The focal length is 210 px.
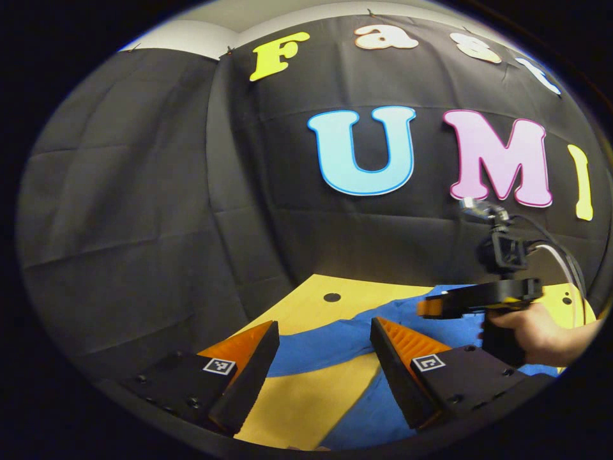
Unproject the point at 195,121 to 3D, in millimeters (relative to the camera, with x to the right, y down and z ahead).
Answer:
(-464, -505, 639)

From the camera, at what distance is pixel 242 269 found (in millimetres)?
801

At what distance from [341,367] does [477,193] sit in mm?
609

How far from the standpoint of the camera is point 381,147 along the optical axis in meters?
0.532

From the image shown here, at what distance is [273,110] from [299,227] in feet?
1.722

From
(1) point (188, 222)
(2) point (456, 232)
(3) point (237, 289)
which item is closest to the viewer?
(2) point (456, 232)

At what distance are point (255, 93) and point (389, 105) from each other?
53.8 centimetres

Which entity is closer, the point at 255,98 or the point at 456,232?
the point at 456,232

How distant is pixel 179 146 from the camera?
0.605m

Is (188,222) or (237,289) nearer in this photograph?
(188,222)

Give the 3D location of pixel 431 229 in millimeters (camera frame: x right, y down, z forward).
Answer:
(382, -3, 544)

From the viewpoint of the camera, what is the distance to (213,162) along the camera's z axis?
70.6 cm

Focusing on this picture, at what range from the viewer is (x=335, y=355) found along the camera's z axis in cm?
30.4

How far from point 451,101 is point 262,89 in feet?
2.279

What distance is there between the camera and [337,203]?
66.7cm

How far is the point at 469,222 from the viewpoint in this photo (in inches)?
18.62

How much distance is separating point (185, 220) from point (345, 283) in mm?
606

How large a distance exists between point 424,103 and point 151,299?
1.108 metres

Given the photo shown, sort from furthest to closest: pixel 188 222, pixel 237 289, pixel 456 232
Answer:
pixel 237 289
pixel 188 222
pixel 456 232

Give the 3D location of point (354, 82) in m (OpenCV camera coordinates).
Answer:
(0.144, -0.547, 0.482)

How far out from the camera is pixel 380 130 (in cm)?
51.3

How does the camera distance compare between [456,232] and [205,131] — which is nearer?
[456,232]

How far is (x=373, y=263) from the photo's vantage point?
679mm
